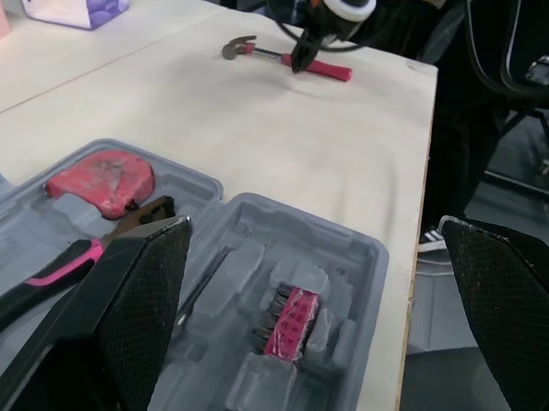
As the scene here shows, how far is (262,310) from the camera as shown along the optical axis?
215 millimetres

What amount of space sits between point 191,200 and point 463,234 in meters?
0.21

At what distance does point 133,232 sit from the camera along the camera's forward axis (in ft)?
0.27

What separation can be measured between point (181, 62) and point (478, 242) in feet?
1.52

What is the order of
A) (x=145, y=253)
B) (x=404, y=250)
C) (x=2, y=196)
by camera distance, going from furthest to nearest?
(x=404, y=250)
(x=2, y=196)
(x=145, y=253)

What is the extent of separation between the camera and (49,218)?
0.24 metres

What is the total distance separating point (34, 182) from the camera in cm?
25.6

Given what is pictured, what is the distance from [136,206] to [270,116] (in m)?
0.19

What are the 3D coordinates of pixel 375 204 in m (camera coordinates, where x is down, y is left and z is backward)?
(-0.001, -0.089, -0.318)

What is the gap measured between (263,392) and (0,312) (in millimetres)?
141

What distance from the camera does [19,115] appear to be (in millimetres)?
339

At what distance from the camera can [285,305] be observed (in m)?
0.22

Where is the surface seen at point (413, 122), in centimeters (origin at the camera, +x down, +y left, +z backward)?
(-10.2, -17.2, -44.5)

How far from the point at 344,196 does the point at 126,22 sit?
45.1cm

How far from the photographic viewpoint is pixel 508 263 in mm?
73

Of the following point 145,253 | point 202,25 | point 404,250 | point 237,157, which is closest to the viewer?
point 145,253

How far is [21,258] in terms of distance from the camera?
22.0cm

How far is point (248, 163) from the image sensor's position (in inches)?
13.01

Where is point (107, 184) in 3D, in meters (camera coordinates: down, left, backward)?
(-0.015, 0.119, -0.262)

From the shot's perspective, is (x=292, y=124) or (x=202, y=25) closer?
(x=292, y=124)

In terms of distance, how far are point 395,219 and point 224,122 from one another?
196 mm

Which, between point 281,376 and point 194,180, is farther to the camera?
point 194,180

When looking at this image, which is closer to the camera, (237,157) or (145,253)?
(145,253)
